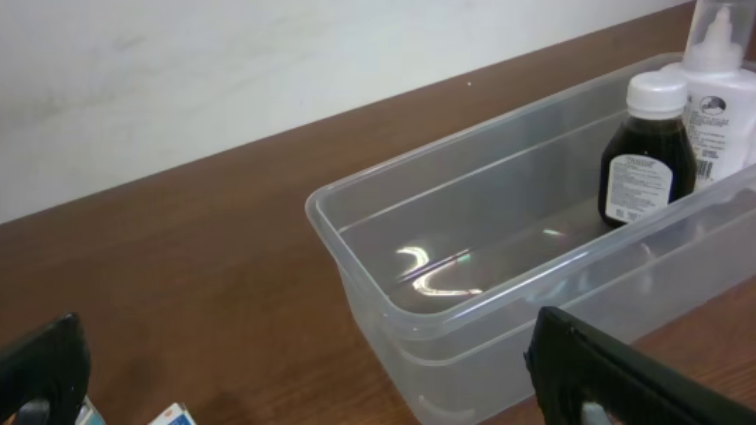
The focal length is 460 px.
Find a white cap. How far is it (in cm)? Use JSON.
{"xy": [657, 88], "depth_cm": 27.7}
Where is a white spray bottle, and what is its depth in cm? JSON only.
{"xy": [724, 85], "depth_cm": 29.9}
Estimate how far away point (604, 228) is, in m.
0.346
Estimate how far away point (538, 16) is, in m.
0.677
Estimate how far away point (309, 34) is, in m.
0.597
